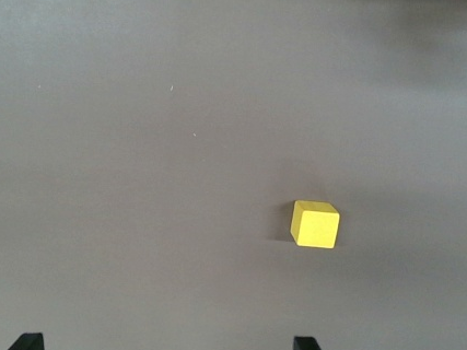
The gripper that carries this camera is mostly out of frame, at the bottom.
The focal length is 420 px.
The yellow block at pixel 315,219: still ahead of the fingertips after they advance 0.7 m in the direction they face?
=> no
